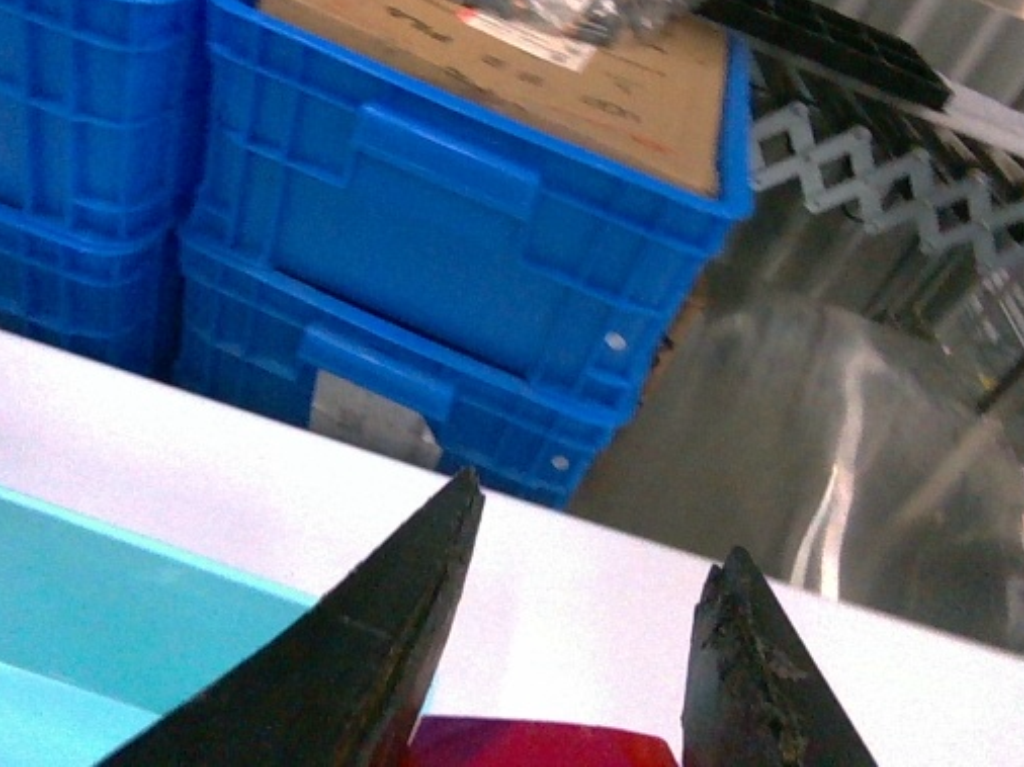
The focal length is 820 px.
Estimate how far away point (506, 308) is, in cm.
47.7
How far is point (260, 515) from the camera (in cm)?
42.1
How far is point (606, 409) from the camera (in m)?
0.504
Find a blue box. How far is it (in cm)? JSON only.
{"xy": [262, 332], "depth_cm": 51.8}
